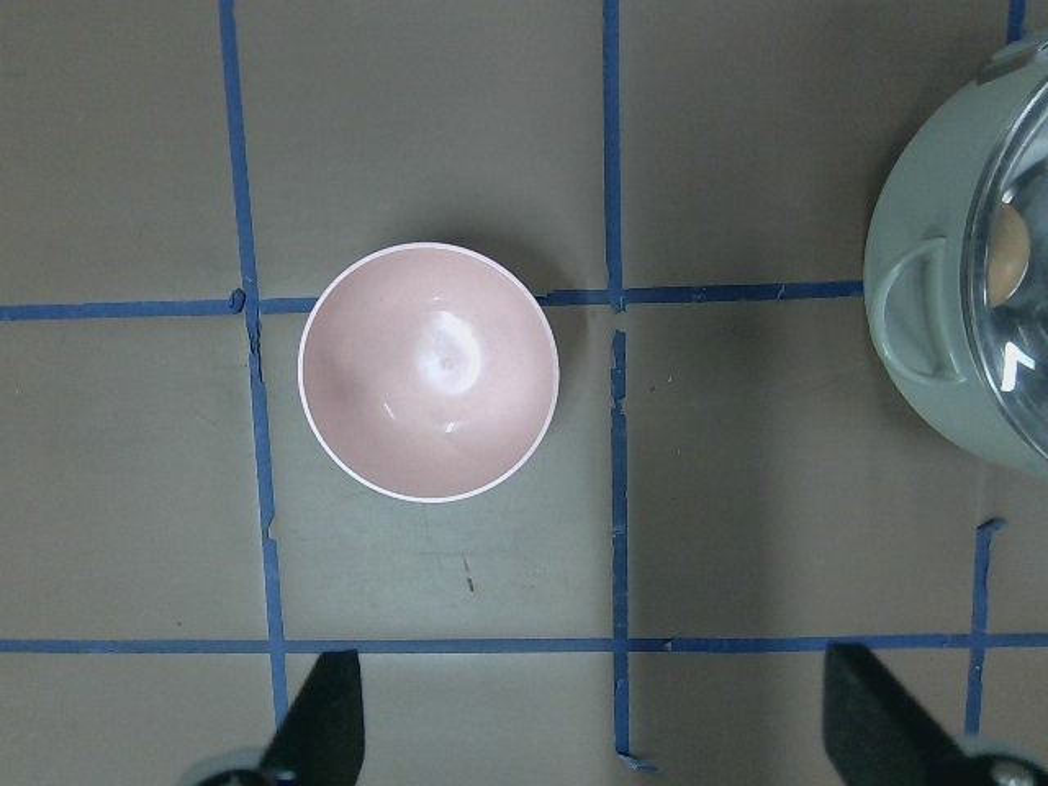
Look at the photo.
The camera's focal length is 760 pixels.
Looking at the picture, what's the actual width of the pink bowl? roughly 14.6 cm
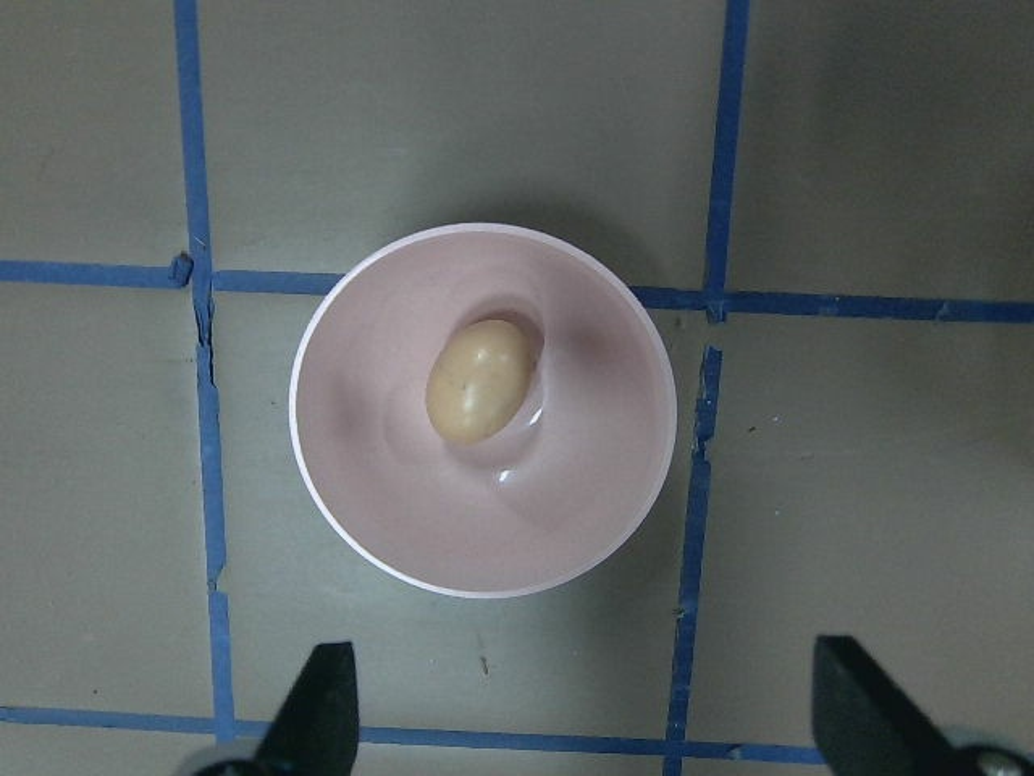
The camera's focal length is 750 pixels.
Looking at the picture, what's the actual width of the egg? roughly 4.1 cm
